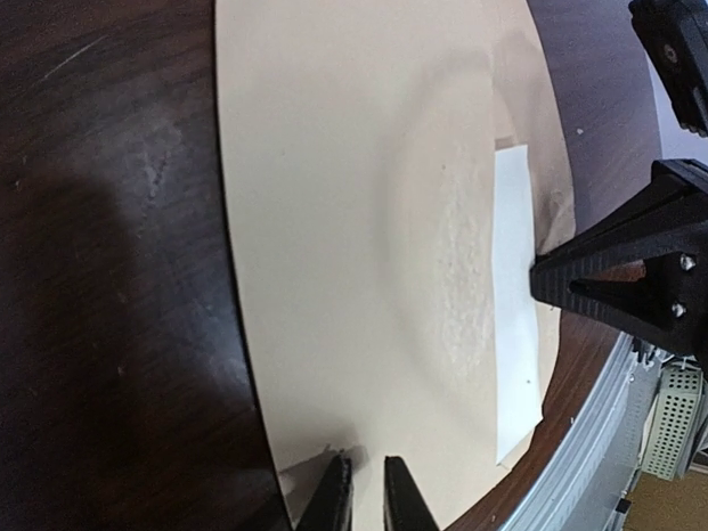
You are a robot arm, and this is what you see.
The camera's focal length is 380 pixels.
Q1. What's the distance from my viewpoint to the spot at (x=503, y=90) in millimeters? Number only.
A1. 129

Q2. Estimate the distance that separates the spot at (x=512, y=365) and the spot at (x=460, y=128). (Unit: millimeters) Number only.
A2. 97

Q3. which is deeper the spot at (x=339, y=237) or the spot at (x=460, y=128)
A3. spot at (x=460, y=128)

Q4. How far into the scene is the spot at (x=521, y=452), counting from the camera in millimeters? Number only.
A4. 168

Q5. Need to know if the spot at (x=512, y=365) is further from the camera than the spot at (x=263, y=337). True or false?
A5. true

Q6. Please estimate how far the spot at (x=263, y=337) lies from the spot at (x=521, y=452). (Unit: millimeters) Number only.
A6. 159

